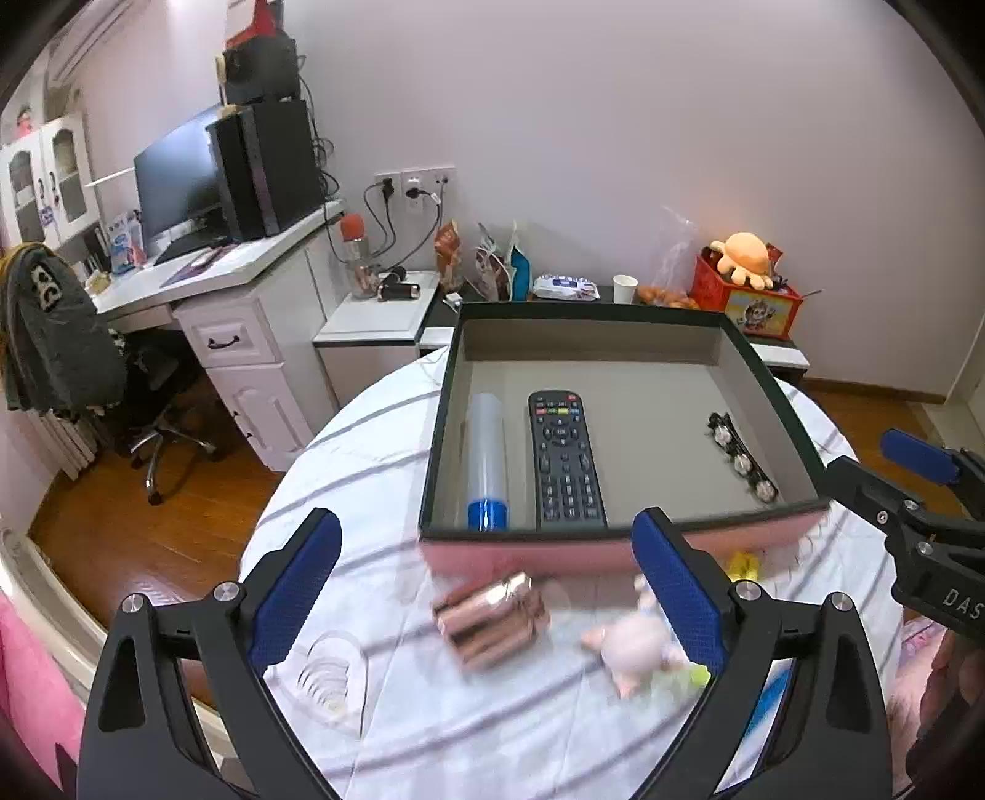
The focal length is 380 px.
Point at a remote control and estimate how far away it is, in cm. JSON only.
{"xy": [569, 498], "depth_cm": 23.4}
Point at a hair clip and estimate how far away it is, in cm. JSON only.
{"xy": [723, 431], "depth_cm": 27.0}
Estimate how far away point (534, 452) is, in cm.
27.2
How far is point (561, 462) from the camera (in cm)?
25.9
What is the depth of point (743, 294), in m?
0.857
